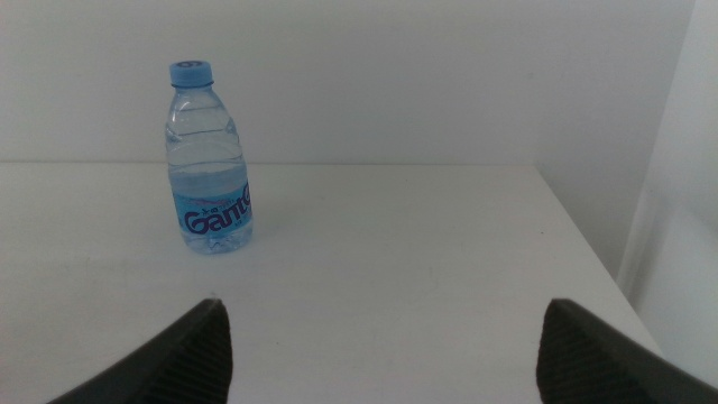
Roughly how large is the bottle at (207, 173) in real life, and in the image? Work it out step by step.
Actual size ≈ 16.4 cm
Endpoints: (193, 61), (217, 251)
Apparent size = √((217 − 193)² + (251 − 61)²) = 192 px
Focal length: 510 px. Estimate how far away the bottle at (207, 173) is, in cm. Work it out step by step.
Depth = focal length × actual size ÷ apparent size = 510 × 16.4 ÷ 192 = 43.6 cm
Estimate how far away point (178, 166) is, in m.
0.42
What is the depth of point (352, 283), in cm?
42.4
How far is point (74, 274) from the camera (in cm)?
43.3
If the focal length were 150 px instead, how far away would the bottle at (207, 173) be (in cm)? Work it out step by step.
Depth = focal length × actual size ÷ apparent size = 150 × 16.4 ÷ 192 = 12.8 cm
